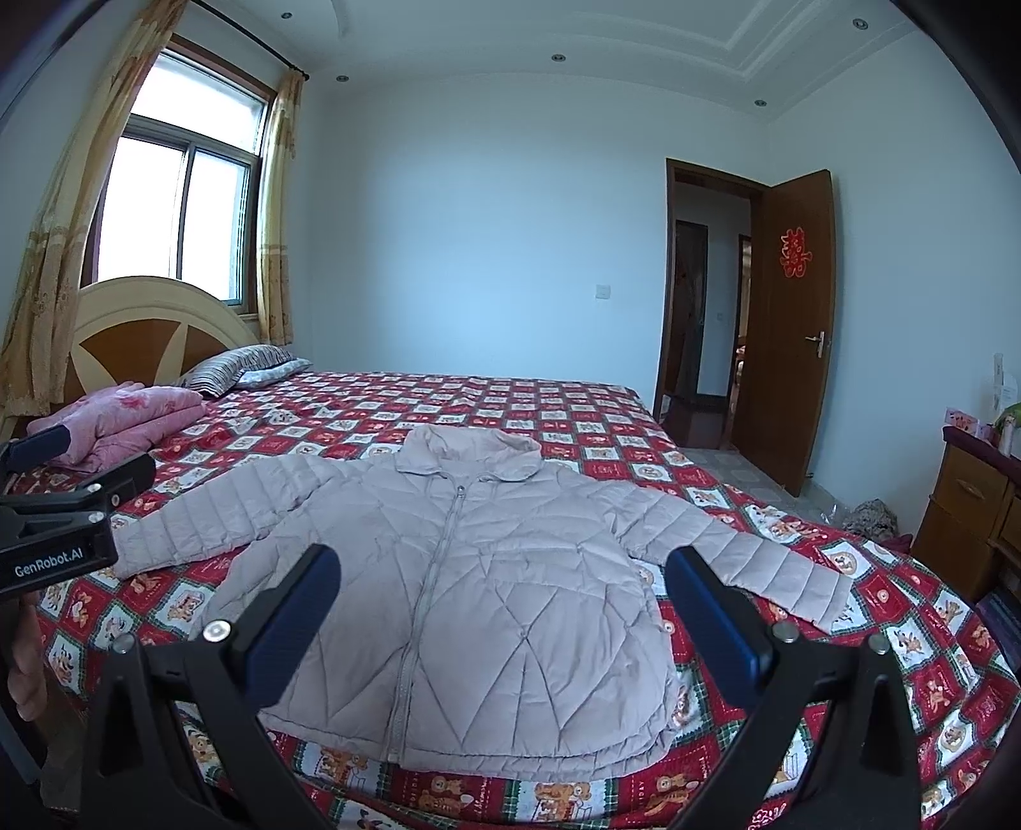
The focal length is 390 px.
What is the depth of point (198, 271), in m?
1.45
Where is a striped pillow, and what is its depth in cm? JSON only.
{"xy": [214, 376], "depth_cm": 122.7}
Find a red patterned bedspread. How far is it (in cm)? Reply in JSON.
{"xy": [590, 428], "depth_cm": 102.6}
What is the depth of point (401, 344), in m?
2.52
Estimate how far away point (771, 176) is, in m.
1.85
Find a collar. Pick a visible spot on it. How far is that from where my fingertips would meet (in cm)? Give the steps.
Where the fingertips would meet: at (502, 544), depth ~ 12.9 cm
Collar: at (434, 447), depth ~ 73.3 cm
Forward = object depth - fingertip depth = 73.3 - 12.9 = 60.4 cm
Right of the fingertips ~ -12.5 cm
Down from the fingertips ~ -1.5 cm
Total distance = sqrt(forward**2 + right**2 + down**2) = sqrt(60.4**2 + (-12.5)**2 + (-1.5)**2) = 61.7 cm
